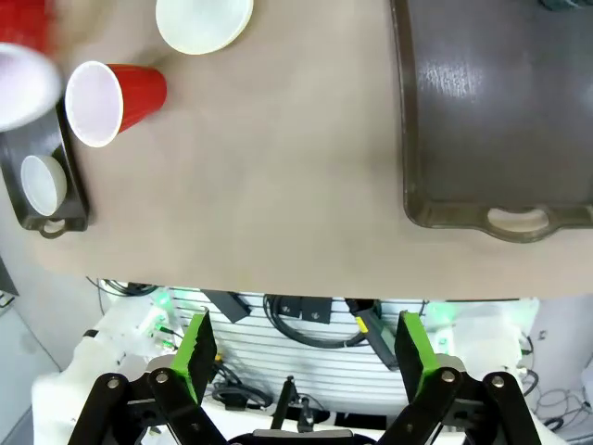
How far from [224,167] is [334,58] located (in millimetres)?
189

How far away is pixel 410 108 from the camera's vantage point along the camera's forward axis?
1.068 ft

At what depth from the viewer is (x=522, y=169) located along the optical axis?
12.70 inches

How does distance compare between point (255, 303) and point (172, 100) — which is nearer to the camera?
point (172, 100)

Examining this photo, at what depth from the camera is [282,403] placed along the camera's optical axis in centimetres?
63.9

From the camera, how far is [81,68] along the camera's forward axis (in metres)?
0.28

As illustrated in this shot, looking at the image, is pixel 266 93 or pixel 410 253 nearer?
pixel 266 93

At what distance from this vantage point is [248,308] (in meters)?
0.72

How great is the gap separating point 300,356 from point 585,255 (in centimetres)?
63.0

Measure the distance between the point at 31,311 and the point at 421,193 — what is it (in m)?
4.07

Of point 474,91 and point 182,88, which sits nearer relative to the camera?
point 474,91

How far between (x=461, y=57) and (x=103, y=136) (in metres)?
0.39

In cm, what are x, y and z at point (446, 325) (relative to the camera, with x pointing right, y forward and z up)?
(28.7, 60.5, -19.0)

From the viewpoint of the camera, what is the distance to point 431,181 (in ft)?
1.18

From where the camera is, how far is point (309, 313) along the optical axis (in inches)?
26.57

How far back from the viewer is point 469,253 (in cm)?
38.8

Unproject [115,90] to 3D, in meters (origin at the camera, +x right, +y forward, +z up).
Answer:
(-0.190, 0.288, 0.143)

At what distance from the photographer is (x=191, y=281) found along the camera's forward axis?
0.53 m

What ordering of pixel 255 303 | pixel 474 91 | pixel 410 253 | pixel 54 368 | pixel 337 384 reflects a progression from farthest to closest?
1. pixel 54 368
2. pixel 337 384
3. pixel 255 303
4. pixel 410 253
5. pixel 474 91

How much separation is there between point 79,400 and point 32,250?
0.38 meters

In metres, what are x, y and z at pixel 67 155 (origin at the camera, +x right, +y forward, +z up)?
(-0.374, 0.439, 0.119)

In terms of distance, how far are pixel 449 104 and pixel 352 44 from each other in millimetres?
120

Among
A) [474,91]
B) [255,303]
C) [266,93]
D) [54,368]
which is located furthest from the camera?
[54,368]
